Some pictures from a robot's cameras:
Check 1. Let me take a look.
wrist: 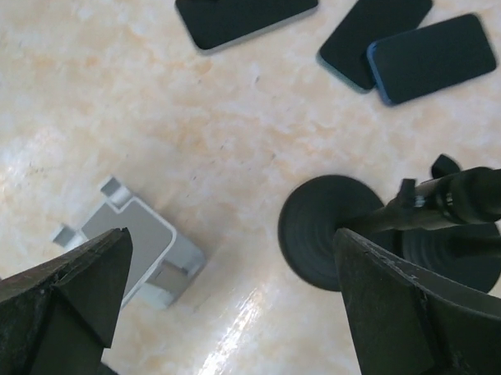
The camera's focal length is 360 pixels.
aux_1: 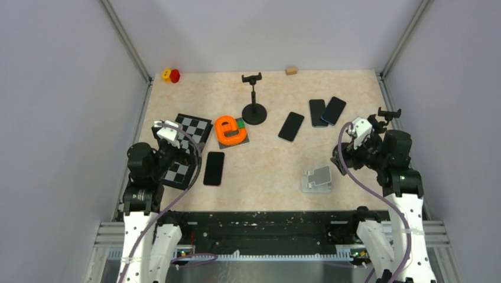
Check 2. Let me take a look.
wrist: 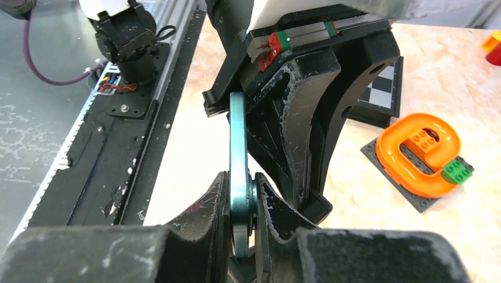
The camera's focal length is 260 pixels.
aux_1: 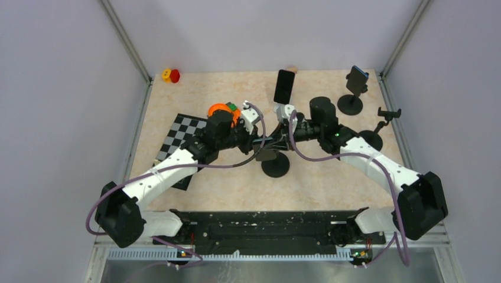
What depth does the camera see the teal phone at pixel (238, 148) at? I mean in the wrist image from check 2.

About 108 millimetres.

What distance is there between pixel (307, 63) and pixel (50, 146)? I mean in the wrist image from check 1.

About 275 millimetres.

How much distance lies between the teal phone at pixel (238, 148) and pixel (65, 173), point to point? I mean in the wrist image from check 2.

About 402 millimetres.

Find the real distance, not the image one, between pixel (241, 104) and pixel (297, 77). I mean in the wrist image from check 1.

About 69 millimetres.

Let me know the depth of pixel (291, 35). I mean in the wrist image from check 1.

About 386 millimetres.

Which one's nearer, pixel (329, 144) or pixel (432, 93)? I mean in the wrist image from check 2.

Pixel (329, 144).

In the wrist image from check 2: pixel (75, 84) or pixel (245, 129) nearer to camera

Pixel (245, 129).

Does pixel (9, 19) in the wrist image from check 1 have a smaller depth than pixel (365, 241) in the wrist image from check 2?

Nope.

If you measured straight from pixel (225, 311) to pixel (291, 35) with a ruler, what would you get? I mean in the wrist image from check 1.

About 295 millimetres.

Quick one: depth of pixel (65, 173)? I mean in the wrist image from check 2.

About 392 millimetres.

